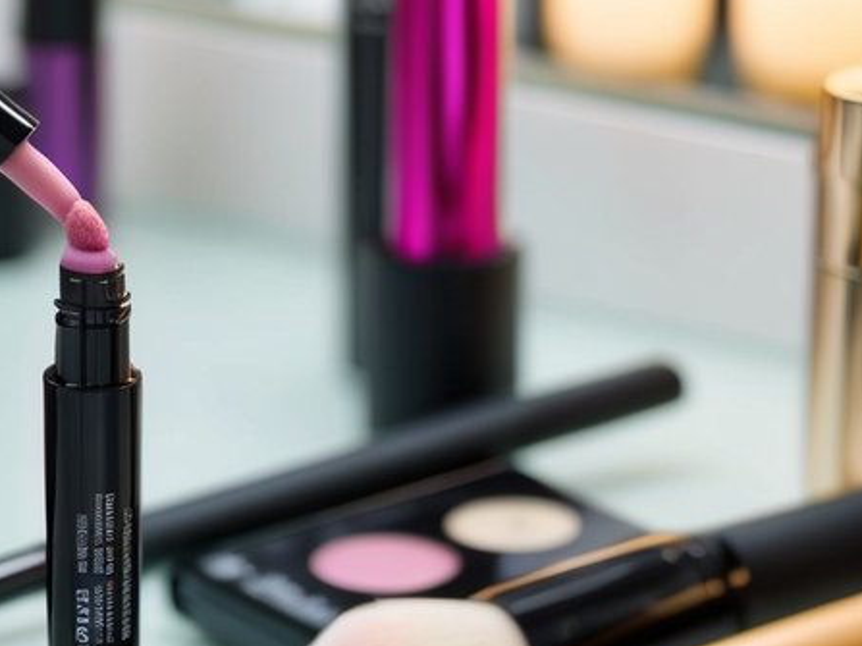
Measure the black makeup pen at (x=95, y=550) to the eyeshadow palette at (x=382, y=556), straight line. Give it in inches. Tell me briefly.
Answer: Best guess: 4.1 inches.
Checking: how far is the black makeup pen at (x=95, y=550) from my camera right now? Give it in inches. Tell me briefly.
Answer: The camera is 23.7 inches from the black makeup pen at (x=95, y=550).
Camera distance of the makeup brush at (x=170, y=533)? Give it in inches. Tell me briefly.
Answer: 27.4 inches, roughly.
